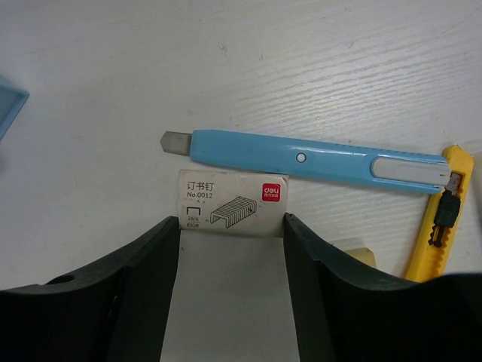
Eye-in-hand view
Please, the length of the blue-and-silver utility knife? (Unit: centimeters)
14.5 cm
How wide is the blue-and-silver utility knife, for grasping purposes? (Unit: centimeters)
1.8 cm
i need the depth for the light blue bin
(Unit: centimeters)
16.7 cm
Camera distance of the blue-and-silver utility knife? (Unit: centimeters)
13.9 cm
